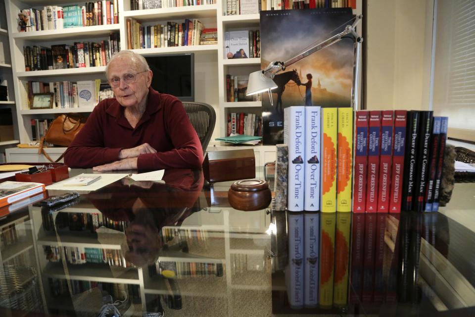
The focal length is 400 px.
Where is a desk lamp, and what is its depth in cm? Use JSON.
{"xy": [276, 67], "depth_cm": 139.7}
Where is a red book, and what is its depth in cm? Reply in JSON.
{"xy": [398, 160], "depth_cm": 94.6}
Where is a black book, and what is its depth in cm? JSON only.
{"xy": [410, 160], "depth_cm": 94.5}
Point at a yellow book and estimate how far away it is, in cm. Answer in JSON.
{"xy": [329, 159], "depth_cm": 95.9}
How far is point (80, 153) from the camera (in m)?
1.774
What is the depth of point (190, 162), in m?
1.683
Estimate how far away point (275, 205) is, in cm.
97.8
